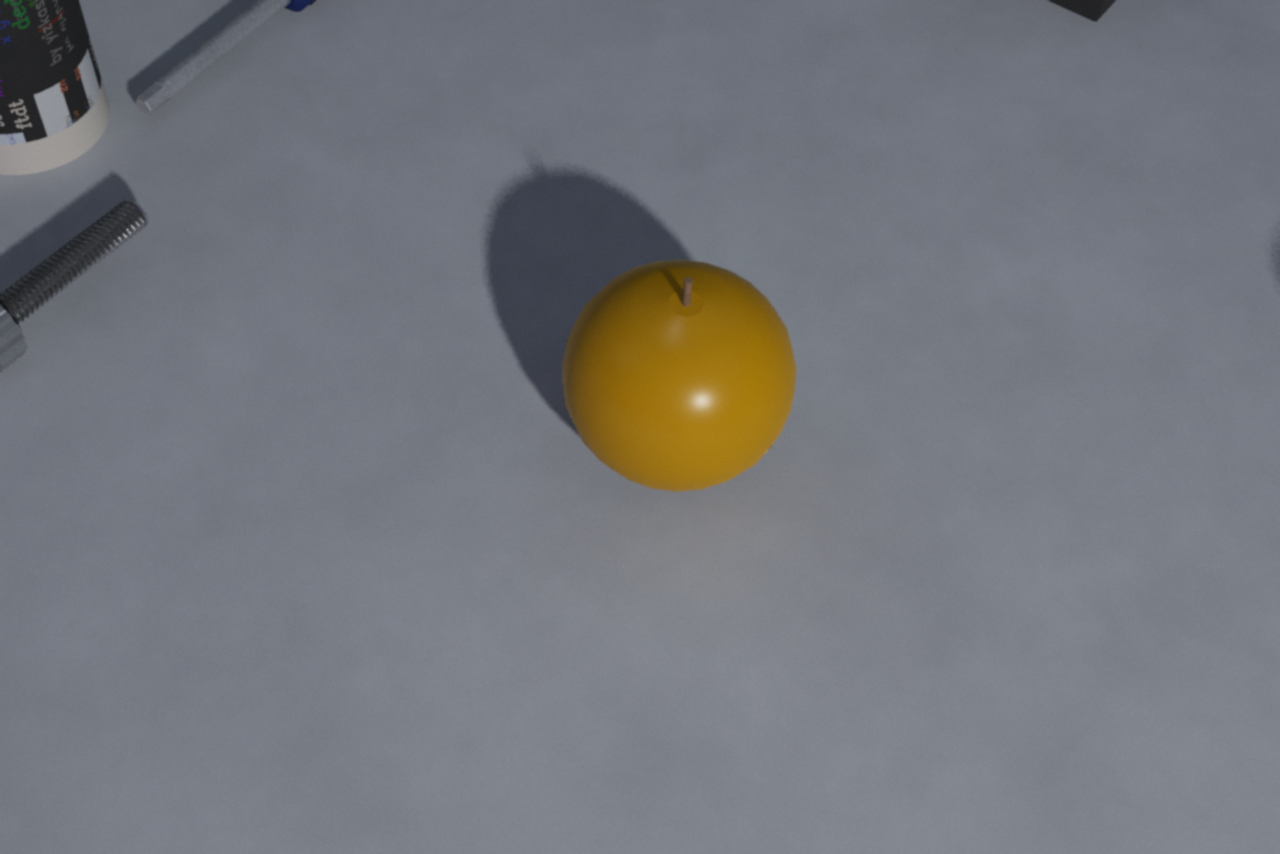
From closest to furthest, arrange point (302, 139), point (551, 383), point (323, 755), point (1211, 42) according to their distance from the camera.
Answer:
point (323, 755) → point (551, 383) → point (302, 139) → point (1211, 42)

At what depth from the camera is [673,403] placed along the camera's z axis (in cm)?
46.3

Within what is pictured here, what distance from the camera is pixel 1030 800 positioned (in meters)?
0.451

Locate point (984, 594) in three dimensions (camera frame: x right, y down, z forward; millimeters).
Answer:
(107, 52, 493)

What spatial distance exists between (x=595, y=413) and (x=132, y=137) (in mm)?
243

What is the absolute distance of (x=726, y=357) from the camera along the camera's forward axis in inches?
18.31

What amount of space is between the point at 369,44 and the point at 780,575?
0.956 ft

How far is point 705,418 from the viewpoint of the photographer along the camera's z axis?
0.465 meters

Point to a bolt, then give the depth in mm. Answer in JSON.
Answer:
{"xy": [63, 273], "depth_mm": 535}

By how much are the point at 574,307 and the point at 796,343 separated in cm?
7.9

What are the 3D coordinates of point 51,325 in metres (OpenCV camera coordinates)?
(-0.202, -0.035, 0.543)

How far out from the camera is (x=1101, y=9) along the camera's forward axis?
66.1cm

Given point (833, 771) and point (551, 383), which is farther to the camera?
point (551, 383)

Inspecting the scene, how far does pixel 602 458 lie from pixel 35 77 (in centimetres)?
25.1

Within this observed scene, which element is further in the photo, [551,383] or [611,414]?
[551,383]

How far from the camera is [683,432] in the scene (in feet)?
1.528

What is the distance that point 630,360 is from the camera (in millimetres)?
465

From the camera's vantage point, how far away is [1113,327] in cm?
56.3
